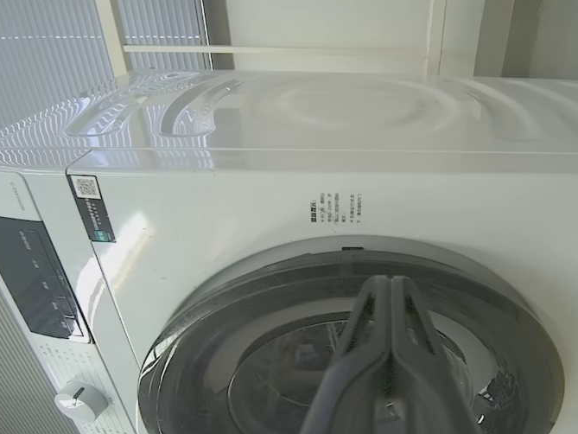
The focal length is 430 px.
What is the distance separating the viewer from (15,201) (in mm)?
411

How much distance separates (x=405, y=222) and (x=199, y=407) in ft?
0.988

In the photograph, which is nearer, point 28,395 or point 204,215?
point 204,215

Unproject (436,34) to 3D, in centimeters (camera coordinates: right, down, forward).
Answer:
(33.8, -42.5, 93.8)

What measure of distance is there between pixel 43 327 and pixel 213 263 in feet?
0.691

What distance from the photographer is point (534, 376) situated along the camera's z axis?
0.381 meters

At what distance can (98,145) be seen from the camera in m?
0.431

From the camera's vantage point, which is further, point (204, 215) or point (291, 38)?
point (291, 38)

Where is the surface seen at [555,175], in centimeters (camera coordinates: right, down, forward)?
(22.1, -3.5, 32.0)

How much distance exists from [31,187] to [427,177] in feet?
1.082

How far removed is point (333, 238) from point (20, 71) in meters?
1.116

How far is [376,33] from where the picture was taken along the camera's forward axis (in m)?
0.995

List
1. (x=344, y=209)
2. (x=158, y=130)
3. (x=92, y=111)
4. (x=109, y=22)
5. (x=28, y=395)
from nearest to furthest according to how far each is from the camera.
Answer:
(x=344, y=209), (x=158, y=130), (x=92, y=111), (x=109, y=22), (x=28, y=395)

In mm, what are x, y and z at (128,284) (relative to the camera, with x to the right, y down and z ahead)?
(-147, 63, 434)

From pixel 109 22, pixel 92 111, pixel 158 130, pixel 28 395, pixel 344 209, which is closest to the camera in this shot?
pixel 344 209

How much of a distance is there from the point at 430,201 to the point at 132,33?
0.973 m

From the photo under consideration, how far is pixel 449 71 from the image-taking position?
100.6 centimetres

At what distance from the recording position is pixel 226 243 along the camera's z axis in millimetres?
396

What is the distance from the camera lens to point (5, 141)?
1.503ft

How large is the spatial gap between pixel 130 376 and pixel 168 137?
0.264 m

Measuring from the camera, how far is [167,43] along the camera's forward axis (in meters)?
1.083

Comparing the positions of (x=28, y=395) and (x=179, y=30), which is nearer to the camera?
(x=179, y=30)

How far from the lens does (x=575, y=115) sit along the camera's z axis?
43.9 centimetres
